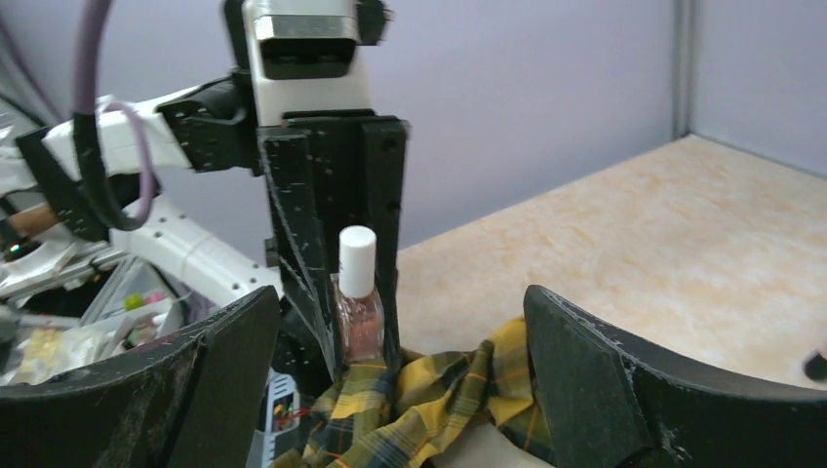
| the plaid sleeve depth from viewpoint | 39 centimetres. |
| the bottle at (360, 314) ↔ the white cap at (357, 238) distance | 4 centimetres. |
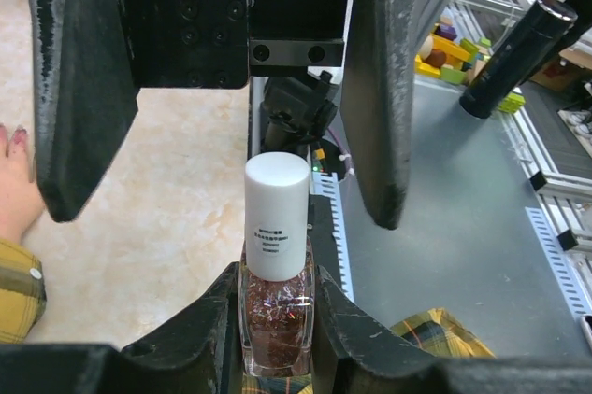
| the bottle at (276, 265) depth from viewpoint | 11 centimetres. |
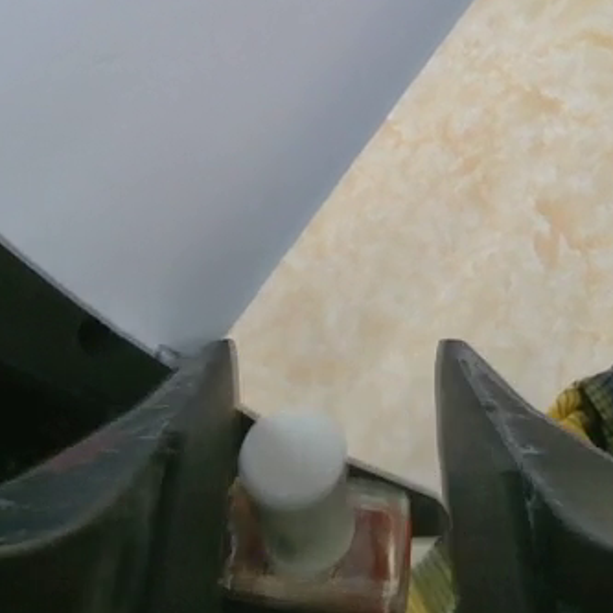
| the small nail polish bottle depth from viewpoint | 12 centimetres. |
